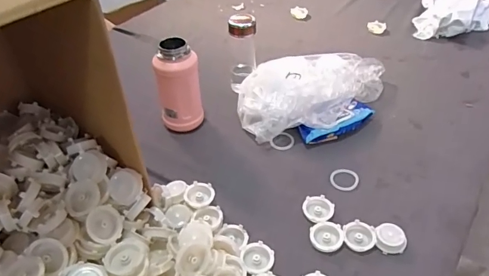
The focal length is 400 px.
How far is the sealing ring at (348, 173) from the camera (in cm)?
83.3
